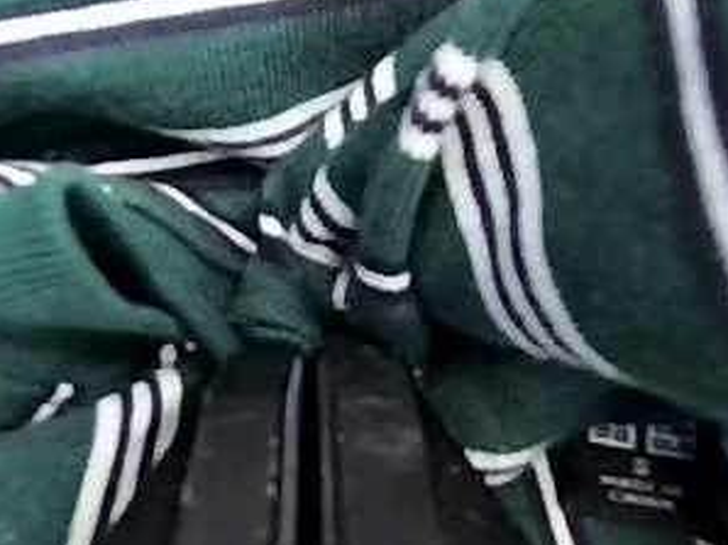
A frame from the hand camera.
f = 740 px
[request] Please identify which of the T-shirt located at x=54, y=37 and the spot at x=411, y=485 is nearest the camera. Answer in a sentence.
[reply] In the depth comparison of the T-shirt located at x=54, y=37 and the spot at x=411, y=485, the closer one is the spot at x=411, y=485.
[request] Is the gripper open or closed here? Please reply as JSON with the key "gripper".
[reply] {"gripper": "closed"}
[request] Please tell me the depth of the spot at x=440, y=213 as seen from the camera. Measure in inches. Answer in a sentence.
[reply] The camera's distance to the spot at x=440, y=213 comes out to 3.0 in.
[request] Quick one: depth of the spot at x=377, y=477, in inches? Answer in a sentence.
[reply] In camera coordinates, the spot at x=377, y=477 has a depth of 2.6 in.
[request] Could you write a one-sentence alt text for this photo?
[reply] Crumpled green fabric with white and dark stripes is seen close up above two black fingers.
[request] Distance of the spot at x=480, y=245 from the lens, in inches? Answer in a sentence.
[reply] From the viewpoint of this photo, the spot at x=480, y=245 is 2.9 in away.
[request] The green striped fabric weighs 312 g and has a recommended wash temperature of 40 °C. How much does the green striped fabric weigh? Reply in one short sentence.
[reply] The green striped fabric weighs 312 g.
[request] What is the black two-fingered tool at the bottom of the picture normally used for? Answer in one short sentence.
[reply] It is used for grasping and holding things.
